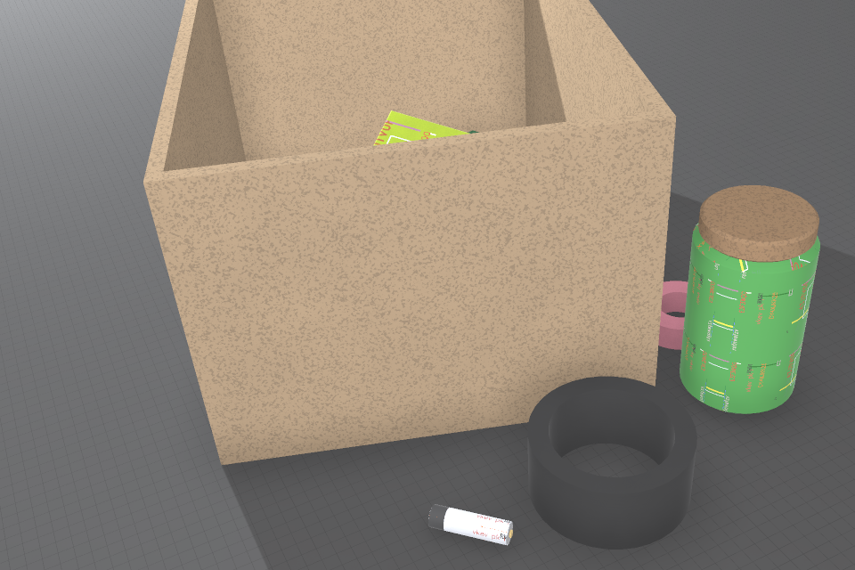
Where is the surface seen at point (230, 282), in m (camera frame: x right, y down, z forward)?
(-0.117, -0.001, 0.588)

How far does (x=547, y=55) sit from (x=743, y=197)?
0.884ft

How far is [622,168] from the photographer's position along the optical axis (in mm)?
576

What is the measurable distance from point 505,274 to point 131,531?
28.8 centimetres

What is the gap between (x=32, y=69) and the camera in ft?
4.207

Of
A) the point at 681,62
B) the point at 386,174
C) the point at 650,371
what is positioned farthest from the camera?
the point at 681,62

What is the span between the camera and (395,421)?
26.29 inches

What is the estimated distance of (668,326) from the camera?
0.726 metres

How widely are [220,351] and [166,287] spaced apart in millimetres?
256

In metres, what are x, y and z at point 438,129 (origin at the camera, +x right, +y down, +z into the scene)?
(0.008, -0.108, 0.690)

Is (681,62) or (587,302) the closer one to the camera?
(587,302)

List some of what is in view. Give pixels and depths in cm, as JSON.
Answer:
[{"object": "battery", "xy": [470, 524], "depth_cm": 59.7}]

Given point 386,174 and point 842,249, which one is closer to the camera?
point 386,174

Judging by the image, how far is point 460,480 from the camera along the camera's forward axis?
2.112 feet

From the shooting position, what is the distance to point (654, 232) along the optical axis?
60.4 cm

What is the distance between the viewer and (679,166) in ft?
3.129

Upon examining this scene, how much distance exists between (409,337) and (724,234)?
20.4cm

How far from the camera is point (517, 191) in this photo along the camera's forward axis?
1.889ft
